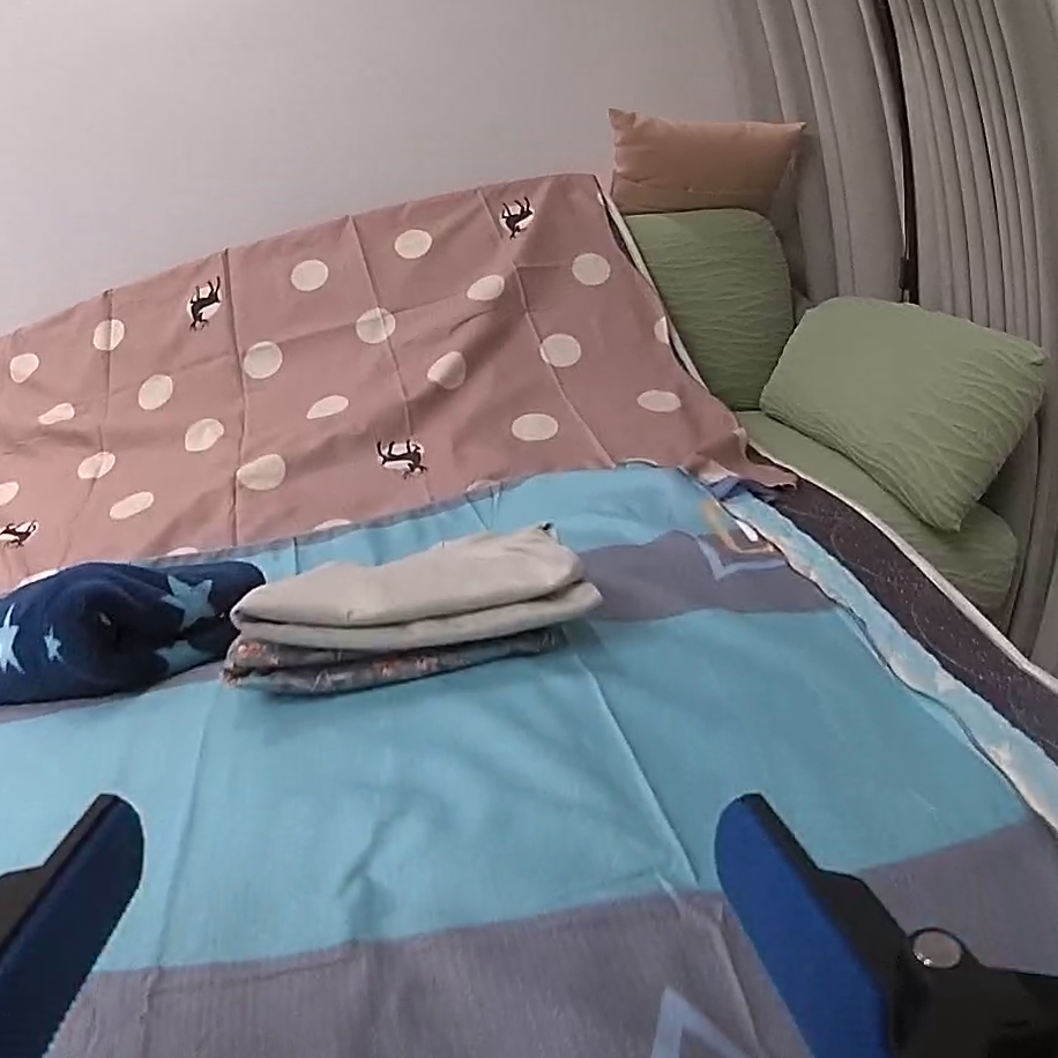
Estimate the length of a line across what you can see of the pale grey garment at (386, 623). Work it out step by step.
Real size ≈ 22.4 cm
Endpoints: (242, 635), (595, 608)
Size in pixels = sqrt((595 - 242)^2 + (635 - 608)^2) = 354 px
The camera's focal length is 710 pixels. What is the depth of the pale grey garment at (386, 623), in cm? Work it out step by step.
Distance = focal length * real size / size in pixels = 710 * 22.4 / 354 = 44.9 cm
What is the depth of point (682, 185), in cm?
113.9
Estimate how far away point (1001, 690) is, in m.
0.411
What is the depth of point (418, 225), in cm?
118.6
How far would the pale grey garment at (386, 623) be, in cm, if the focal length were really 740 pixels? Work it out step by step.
Distance = focal length * real size / size in pixels = 740 * 22.4 / 354 = 46.8 cm
